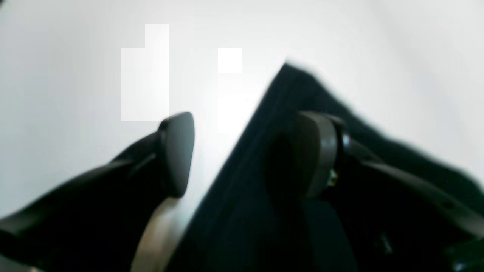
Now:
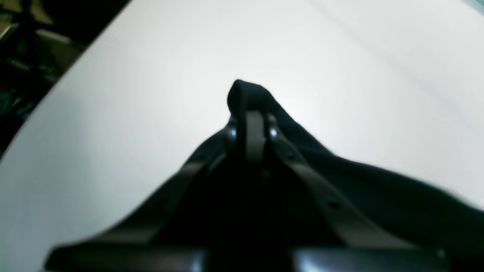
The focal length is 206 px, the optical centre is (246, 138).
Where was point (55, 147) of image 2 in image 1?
out of view
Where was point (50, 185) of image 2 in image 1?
out of view
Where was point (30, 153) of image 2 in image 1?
out of view
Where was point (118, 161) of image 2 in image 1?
out of view
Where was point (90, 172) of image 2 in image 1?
out of view
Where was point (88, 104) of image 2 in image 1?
out of view
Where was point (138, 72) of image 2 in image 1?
out of view
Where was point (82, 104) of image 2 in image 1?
out of view
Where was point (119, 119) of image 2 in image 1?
out of view
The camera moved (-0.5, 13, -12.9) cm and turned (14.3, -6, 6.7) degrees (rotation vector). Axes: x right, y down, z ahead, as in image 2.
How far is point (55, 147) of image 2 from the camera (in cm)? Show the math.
Match in image 1: out of view, so can't triangulate
Estimated depth: about 21.6 cm
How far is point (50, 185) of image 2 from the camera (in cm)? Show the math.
Match in image 1: out of view, so can't triangulate
Estimated depth: about 20.2 cm
